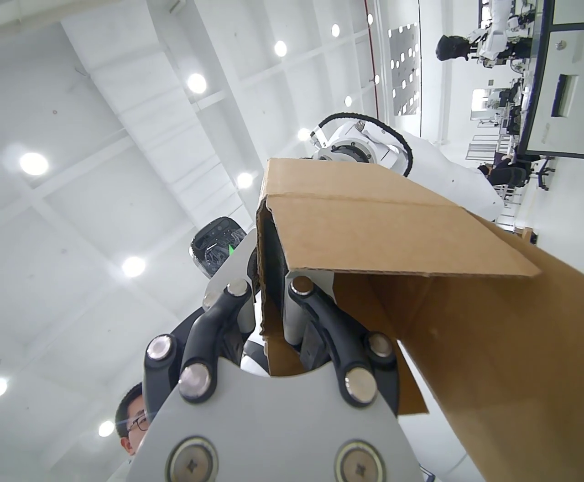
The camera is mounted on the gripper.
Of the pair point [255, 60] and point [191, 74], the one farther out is point [255, 60].
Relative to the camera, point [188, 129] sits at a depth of 2.87 m.
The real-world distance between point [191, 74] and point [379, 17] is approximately 4.99 m.
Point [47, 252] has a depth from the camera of 2.44 m.
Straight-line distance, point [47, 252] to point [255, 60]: 4.16 m.
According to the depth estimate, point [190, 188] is 3.09 m from the camera.
